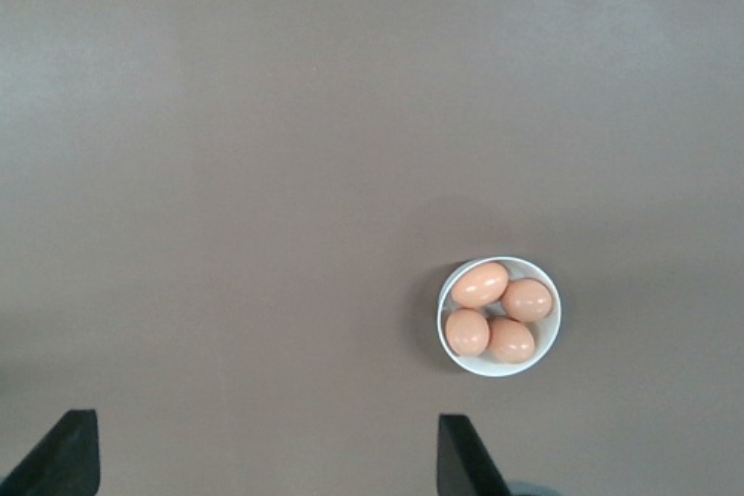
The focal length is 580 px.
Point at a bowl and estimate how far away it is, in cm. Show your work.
Position in the image: (544, 332)
Edge pixels: (436, 316), (560, 316)
Size in pixels = 560 − 436 = 124 px
Real size ≈ 11.7 cm
Depth = focal length × real size / size in pixels = 580 × 11.7 / 124 = 54.7 cm
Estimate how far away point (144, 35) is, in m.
0.542
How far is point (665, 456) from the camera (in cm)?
61.6
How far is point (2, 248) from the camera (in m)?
0.571
